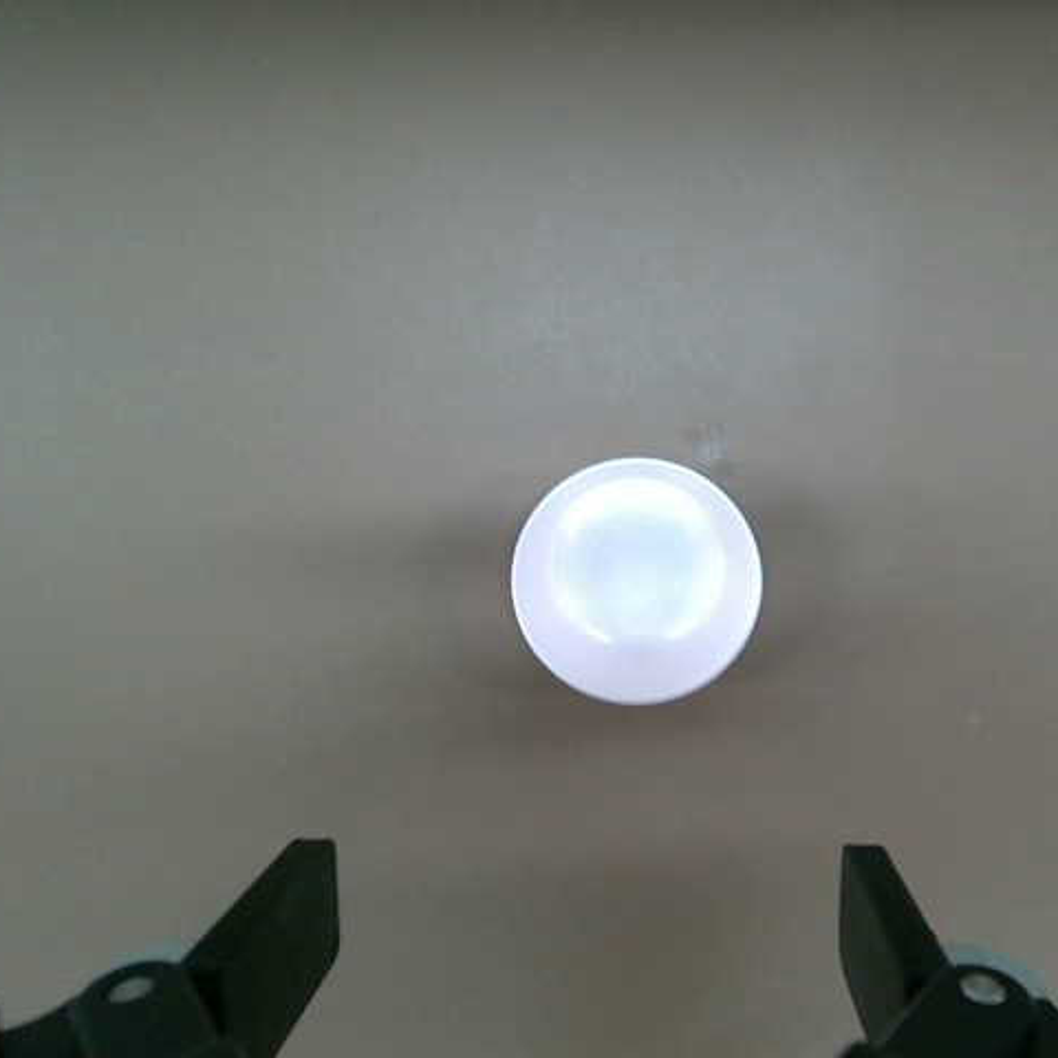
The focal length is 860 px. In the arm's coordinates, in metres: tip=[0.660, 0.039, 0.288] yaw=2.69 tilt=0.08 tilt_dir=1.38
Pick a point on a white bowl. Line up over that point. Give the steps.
White bowl: at (635, 563)
Spot straight below the gripper: (615, 563)
Offset right in the image ≈ 0.010 m
Offset up in the image ≈ -0.001 m
Image right, in the arm's axes = (cos(yaw), sin(yaw)) = (cos(2.69), sin(2.69)) = (-0.900, 0.436)
Image up, in the arm's axes = (-sin(yaw), cos(yaw)) = (-0.436, -0.900)
Move = offset right × image right + offset up × image up = 0.010 × (-0.900, 0.436) + (-0.001) × (-0.436, -0.900) = (-0.009, 0.005) m
Goal = tip + move = (0.660, 0.039) + (-0.009, 0.005) = (0.651, 0.044) m
Distance to move = √((-0.009)² + 0.005²) = 0.010 m
Lined up before moving (within 0.02 m)? 0.010 < 0.02, so yes
